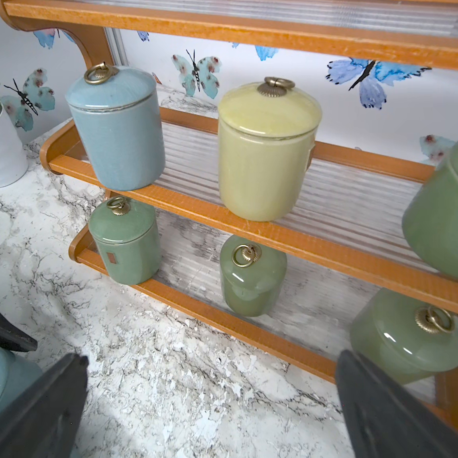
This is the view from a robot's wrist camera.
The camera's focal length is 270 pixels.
(1) Give the fingertip-relative position of the blue-grey canister at (111, 98), gripper frame. Give it in millimeters. No need to be exact. Tell me briefly.
Solution: Move the gripper 77 millimetres to the left, 72 millimetres up and 168 millimetres forward.
(2) The distance from the gripper fingertips to the sage green canister at (122, 221) is what? Give it in millimeters. No need to be exact. Tell me briefly.
Solution: About 240 millimetres.
